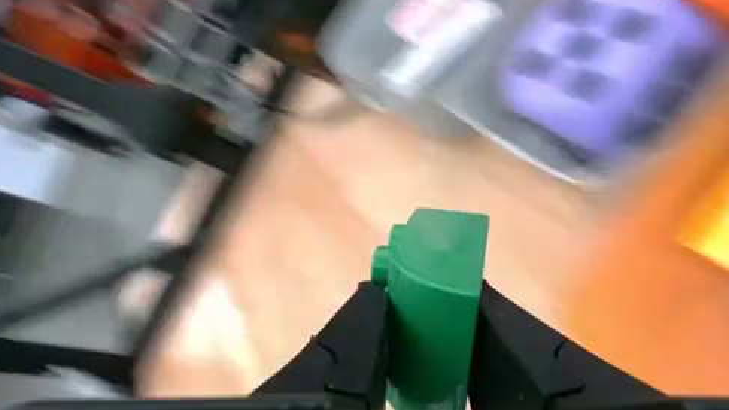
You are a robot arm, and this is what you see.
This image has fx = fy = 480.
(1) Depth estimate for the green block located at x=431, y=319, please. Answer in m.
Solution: ~0.083 m.
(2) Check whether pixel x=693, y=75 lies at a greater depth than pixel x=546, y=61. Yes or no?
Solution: No.
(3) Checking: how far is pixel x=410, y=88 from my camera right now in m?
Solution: ~0.351 m.
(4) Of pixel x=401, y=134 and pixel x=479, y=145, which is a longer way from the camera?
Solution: Pixel x=401, y=134.
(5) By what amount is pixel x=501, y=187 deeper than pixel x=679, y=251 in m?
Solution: ~0.099 m.
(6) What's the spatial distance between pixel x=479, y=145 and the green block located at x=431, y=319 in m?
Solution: ~0.309 m.
